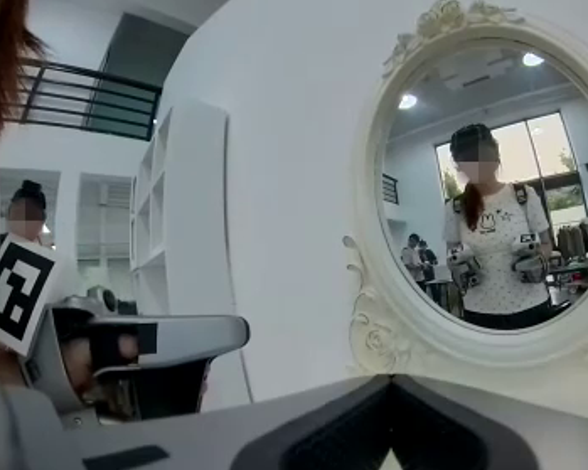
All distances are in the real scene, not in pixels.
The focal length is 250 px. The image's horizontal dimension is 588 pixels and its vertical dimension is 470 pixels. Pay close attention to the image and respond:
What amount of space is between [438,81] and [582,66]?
27.0 cm

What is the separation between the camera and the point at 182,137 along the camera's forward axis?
3.566 feet

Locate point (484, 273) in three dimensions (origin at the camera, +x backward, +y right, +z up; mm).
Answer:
(-343, 314, -66)

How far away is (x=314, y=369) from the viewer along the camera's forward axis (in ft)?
2.30

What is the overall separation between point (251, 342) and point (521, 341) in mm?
915

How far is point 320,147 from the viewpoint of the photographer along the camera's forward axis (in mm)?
685

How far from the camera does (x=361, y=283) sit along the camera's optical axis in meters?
0.51

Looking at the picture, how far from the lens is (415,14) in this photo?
0.46 meters

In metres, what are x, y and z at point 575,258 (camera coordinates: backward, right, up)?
(-0.226, 0.412, -0.032)

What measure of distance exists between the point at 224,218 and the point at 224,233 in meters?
0.07

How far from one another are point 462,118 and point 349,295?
46.2cm

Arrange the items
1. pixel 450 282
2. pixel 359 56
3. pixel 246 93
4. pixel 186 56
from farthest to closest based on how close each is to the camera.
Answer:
1. pixel 186 56
2. pixel 246 93
3. pixel 359 56
4. pixel 450 282

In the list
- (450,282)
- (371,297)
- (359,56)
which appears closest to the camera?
(450,282)

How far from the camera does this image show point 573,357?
19.4cm

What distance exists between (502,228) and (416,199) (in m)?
0.17

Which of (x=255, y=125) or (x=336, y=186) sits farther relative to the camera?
(x=255, y=125)

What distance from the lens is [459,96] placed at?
0.39 meters

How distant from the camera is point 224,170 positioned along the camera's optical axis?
1.18m

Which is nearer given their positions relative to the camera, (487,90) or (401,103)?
(487,90)

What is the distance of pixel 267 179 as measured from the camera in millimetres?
894

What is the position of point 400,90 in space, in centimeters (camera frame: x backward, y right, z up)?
(-46.6, 20.1, 31.1)

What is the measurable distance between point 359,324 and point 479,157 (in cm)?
41.3
